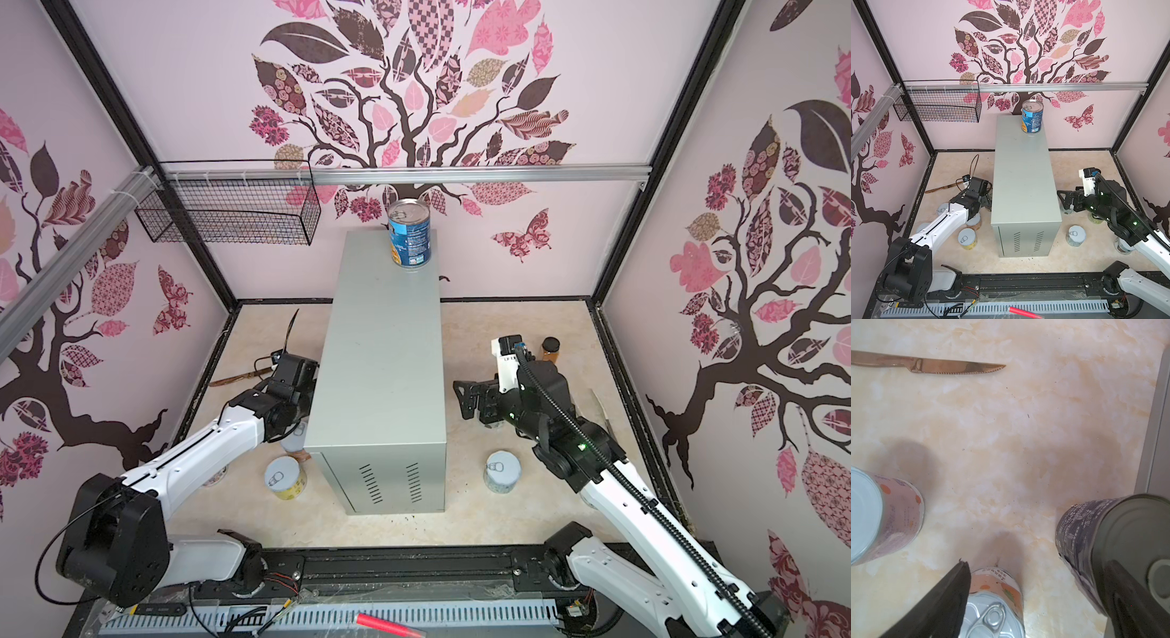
Operator: gripper cam: up or down to line up with the dark-labelled tin at (1122, 534)?
Robot: Up, toward the dark-labelled tin at (1122, 534).
Operator: How far must the arm move sideways so the gripper is aligned with the dark-labelled tin at (1122, 534) (cm)? Round it.
Robot: For the dark-labelled tin at (1122, 534): 5 centimetres right.
Operator: the depth at the dark-labelled tin at (1122, 534) (cm)? Round it.
Robot: It's roughly 10 centimetres from the lens.
